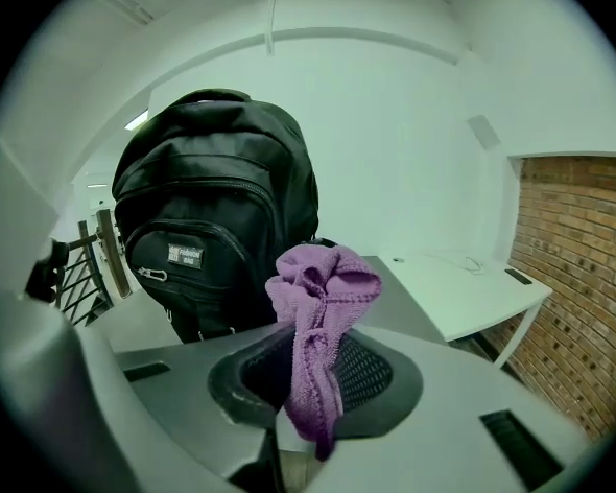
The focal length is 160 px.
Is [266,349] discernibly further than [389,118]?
No

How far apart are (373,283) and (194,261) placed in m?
0.188

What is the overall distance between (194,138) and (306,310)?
22.2 cm

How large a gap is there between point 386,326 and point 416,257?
56.9 centimetres

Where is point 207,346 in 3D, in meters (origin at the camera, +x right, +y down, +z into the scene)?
(-0.045, 0.044, 0.057)

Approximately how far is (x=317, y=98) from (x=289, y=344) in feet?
3.360

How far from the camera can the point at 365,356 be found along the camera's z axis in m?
0.066

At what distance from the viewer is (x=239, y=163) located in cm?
14.3

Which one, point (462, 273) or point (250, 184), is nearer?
point (250, 184)

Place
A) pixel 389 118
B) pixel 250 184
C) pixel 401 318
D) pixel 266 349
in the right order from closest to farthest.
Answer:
pixel 266 349, pixel 250 184, pixel 401 318, pixel 389 118

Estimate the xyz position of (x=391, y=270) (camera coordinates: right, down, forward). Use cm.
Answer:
(37.6, 10.8, 65.8)

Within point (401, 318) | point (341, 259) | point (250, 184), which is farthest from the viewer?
point (401, 318)

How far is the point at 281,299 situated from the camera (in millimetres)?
108

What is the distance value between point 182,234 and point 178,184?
59 mm

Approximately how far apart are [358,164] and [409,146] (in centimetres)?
31.3

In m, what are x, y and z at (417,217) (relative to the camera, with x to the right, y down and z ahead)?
(0.603, -0.159, 0.755)

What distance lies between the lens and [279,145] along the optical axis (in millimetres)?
152

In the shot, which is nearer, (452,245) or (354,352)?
(354,352)

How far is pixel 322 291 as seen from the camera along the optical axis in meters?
0.099

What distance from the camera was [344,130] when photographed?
694 mm

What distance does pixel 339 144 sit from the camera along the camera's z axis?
0.720 m

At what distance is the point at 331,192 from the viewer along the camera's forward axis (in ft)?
2.611

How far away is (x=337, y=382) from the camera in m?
0.083
